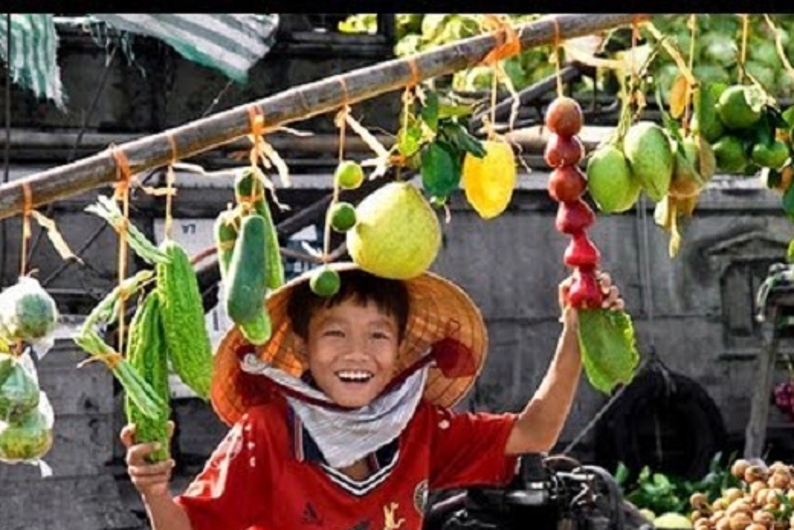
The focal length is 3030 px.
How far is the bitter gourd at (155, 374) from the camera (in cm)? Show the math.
Opposite edges: (154, 291), (154, 458)
Actual size: about 34.1 cm
Size in the image = 458 - 291 = 167 px
Distance from the camera = focal length * actual size / size in the image = 3030 * 34.1 / 167 = 618.7 cm
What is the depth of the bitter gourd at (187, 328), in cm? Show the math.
Opposite edges: (169, 240), (197, 395)
Actual size: about 32.0 cm
Size in the image = sqrt((197 - 169)^2 + (395 - 240)^2) = 158 px
Distance from the camera = focal length * actual size / size in the image = 3030 * 32.0 / 158 = 613.7 cm
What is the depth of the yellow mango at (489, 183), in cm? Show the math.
Opposite edges: (488, 138), (488, 219)
Actual size: about 17.8 cm
Size in the image = 219 - 138 = 81 px
Distance from the camera = focal length * actual size / size in the image = 3030 * 17.8 / 81 = 665.9 cm
